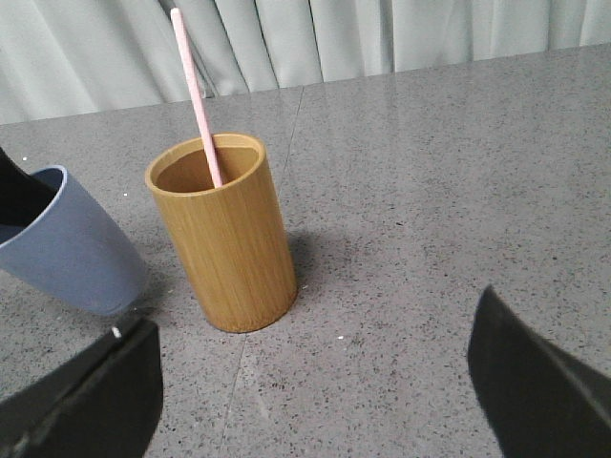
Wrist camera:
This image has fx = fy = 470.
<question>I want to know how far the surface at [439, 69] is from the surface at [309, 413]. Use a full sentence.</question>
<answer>The real-world distance between the surface at [439, 69] and the surface at [309, 413] is approximately 554 mm.</answer>
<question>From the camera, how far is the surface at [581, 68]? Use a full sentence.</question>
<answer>Looking through the camera, the surface at [581, 68] is about 614 mm away.</answer>
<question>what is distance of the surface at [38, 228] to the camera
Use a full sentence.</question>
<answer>Seen from the camera, the surface at [38, 228] lies at a depth of 308 mm.</answer>
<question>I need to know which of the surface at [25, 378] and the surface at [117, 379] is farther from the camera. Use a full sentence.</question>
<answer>Seen from the camera, of the surface at [25, 378] and the surface at [117, 379] the further one is the surface at [25, 378].</answer>
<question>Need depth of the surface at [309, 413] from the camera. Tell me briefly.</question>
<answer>The camera depth at the surface at [309, 413] is 300 mm.</answer>
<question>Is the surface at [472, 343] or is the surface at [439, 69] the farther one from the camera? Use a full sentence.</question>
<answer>Of the surface at [472, 343] and the surface at [439, 69], the one with the larger depth is the surface at [439, 69].</answer>
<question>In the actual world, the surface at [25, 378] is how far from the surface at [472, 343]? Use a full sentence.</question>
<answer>The segment joining the surface at [25, 378] and the surface at [472, 343] has a length of 370 mm.</answer>
